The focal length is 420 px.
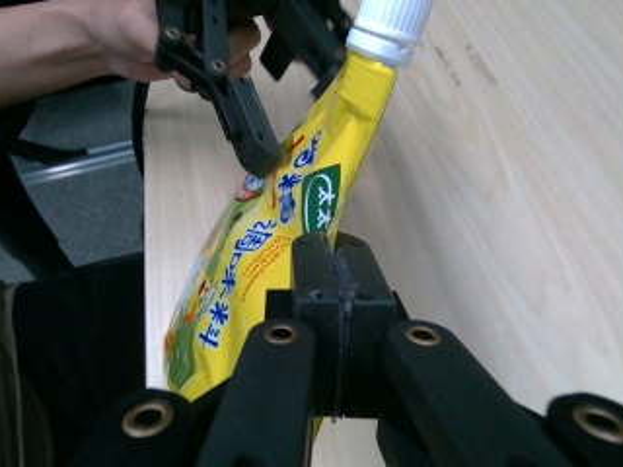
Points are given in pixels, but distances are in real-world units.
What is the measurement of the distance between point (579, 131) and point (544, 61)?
7.5cm

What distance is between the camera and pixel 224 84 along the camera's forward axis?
181 millimetres

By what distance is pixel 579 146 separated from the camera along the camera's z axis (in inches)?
11.97

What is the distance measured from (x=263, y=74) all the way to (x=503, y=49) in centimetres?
20.3

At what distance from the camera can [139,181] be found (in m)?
1.217

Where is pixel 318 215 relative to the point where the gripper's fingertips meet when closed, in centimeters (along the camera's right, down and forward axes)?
(0.1, -1.4, 1.8)

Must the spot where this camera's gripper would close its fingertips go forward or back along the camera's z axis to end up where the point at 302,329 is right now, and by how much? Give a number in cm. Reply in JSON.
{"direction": "back", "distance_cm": 3.9}

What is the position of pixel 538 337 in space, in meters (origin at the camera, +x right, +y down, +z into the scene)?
(0.127, 0.058, 0.245)

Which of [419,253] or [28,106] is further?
[28,106]

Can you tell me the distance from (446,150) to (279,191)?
0.191m

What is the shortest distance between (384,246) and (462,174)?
79 millimetres

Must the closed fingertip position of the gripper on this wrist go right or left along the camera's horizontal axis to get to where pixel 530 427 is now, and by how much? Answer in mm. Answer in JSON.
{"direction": "right", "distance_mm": 25}

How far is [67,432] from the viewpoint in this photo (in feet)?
1.085

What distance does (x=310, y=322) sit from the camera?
0.079 metres

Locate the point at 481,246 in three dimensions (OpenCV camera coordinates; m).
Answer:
(0.107, 0.008, 0.276)

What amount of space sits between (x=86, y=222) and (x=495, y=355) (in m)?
1.196

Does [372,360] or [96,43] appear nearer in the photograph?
[372,360]

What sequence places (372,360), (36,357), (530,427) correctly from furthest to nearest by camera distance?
1. (36,357)
2. (372,360)
3. (530,427)

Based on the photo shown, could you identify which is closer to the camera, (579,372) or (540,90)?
(579,372)

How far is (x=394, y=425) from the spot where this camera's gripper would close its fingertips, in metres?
0.049

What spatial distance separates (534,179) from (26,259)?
0.574 meters

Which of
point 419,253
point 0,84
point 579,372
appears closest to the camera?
point 579,372

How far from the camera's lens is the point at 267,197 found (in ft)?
0.564

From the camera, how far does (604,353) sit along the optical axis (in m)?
0.237

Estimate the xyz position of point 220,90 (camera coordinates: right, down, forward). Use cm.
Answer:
(-4.0, -6.3, 18.3)

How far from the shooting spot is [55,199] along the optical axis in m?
1.221

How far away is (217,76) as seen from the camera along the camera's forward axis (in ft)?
0.588
